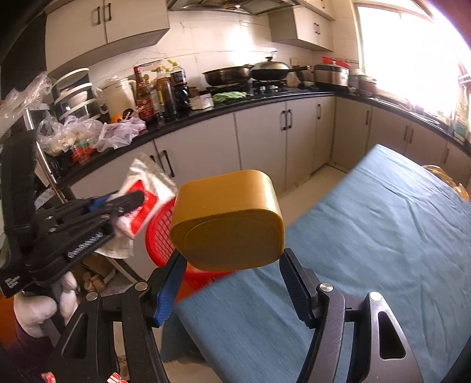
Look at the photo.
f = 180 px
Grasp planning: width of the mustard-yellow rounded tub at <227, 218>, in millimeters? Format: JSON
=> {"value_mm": 57}
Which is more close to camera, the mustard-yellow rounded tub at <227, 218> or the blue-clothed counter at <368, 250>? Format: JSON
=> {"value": "mustard-yellow rounded tub"}
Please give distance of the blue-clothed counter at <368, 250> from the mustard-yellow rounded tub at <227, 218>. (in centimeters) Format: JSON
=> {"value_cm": 22.4}
